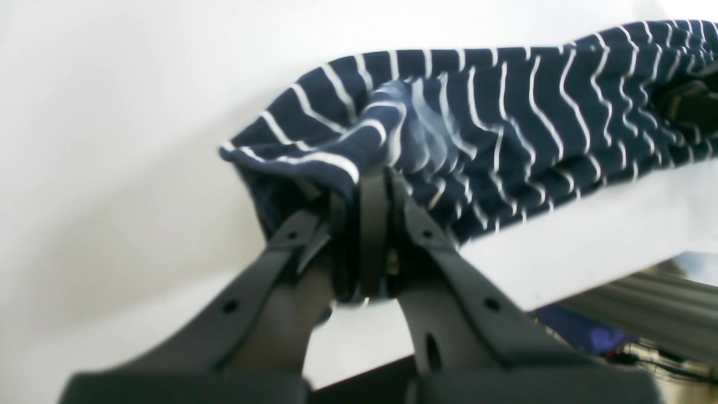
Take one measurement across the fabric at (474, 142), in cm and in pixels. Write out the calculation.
True size ≈ 13.4 cm
Opposite edges: (464, 49), (485, 233)
Size in the image = √((485 − 464)² + (233 − 49)²) = 185 px
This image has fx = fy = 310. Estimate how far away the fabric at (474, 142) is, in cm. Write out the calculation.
Depth = focal length × true size / size in the image = 310 × 13.4 / 185 = 22.5 cm
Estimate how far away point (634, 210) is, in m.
0.272
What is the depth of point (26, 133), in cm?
21.9
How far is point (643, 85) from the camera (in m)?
0.253
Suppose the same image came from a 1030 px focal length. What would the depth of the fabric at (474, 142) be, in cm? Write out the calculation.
Depth = focal length × true size / size in the image = 1030 × 13.4 / 185 = 74.6 cm
